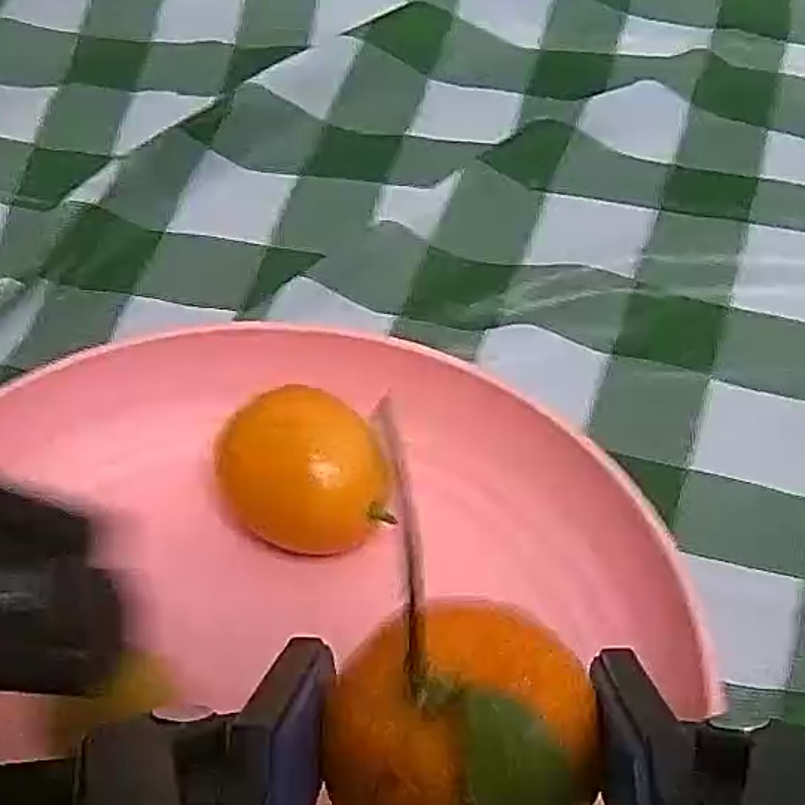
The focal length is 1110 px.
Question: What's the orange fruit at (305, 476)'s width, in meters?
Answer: About 0.037 meters across.

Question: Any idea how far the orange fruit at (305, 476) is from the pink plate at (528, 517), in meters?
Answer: Close to 0.050 meters.

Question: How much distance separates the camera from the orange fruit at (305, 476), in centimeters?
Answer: I'd say 24.0 centimeters.

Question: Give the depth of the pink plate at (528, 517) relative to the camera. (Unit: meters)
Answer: About 0.248 meters from the camera.

